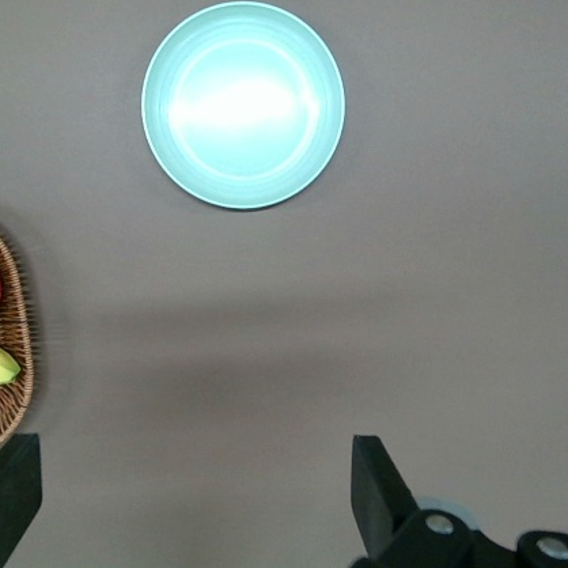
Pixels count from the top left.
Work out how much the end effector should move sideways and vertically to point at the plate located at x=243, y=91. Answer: right 2.2 cm and up 18.5 cm
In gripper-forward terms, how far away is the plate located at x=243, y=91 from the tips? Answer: 37.8 cm
